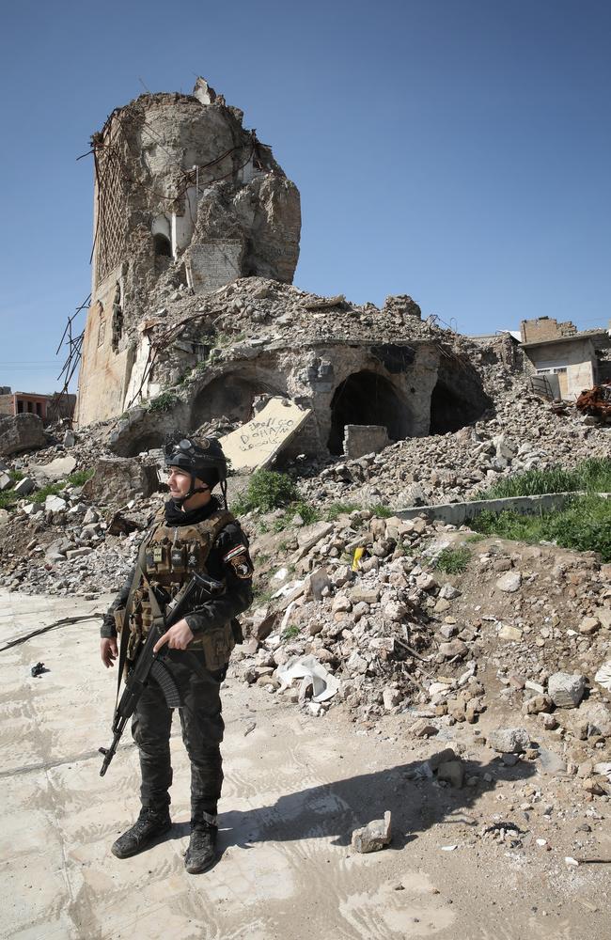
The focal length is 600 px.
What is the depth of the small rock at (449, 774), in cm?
292.2
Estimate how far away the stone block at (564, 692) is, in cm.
340.0
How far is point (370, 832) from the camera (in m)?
2.48
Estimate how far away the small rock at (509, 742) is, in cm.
315.6
